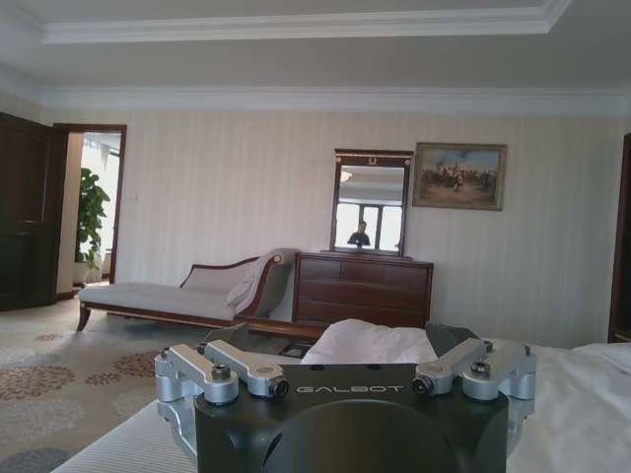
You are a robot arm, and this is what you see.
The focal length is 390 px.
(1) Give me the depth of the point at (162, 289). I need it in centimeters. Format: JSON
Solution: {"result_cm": 365}
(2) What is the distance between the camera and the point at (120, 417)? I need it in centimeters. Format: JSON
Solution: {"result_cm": 196}
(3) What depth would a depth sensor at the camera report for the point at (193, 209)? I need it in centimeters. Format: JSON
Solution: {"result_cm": 392}
